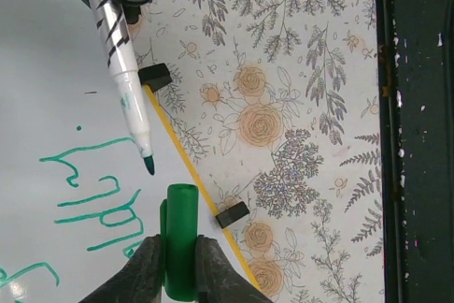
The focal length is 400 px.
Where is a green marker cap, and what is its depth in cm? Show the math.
Location: (180, 235)
Edge pixels: (177, 300), (180, 183)
Apparent size = √((180 − 177)² + (300 − 183)²) = 117 px
Actual size ≈ 4.0 cm
Depth = focal length × actual size / apparent size = 400 × 4.0 / 117 = 13.7 cm
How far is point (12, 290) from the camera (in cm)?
25.2
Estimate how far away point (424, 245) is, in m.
0.368
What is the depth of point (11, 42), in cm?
30.0
